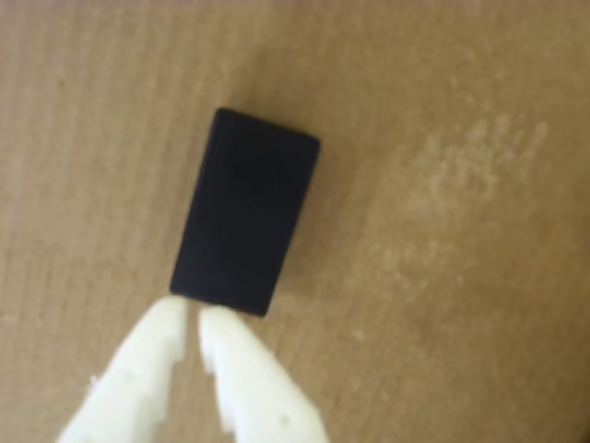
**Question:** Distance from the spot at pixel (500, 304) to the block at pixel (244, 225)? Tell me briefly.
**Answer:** 70 millimetres

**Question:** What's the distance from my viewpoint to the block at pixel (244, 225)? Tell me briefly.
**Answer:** Depth: 152 millimetres.

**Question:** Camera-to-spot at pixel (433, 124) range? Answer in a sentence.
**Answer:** I'd say 169 millimetres.

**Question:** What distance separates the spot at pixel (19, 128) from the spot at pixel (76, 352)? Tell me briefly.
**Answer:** Around 50 millimetres.

